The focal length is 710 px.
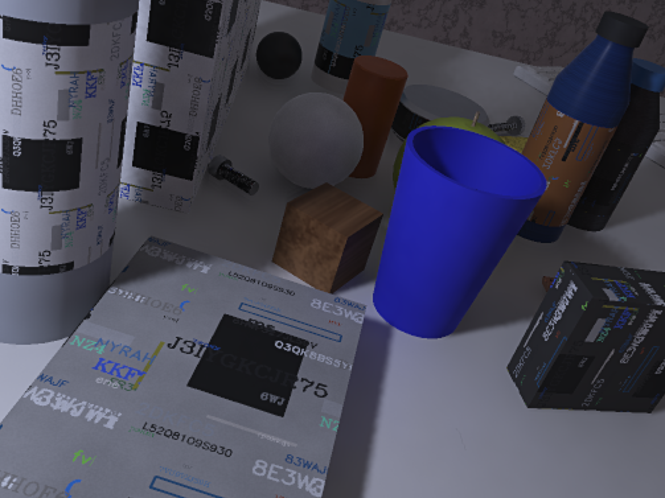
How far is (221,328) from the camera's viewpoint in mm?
332

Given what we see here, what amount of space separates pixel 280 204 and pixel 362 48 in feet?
0.799

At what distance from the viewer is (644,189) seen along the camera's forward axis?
0.681m

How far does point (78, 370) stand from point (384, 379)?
152mm

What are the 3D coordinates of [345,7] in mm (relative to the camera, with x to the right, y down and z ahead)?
(12, -217, 642)

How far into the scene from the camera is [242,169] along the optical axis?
0.510 metres

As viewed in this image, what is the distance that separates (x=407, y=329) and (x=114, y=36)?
22.1 cm

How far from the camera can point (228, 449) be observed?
275 millimetres

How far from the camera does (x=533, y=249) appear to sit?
1.721 ft

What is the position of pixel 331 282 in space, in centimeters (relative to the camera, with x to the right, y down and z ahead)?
(-0.1, 1.9, 40.7)

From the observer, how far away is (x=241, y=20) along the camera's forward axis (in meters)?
0.495

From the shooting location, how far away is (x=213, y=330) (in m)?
0.329

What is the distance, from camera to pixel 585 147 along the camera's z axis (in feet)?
1.614

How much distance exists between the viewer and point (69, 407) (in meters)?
0.272

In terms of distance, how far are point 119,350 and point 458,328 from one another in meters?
0.201

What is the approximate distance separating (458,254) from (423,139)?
70 mm

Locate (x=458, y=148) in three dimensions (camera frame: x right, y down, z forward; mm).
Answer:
(71, -57, 404)
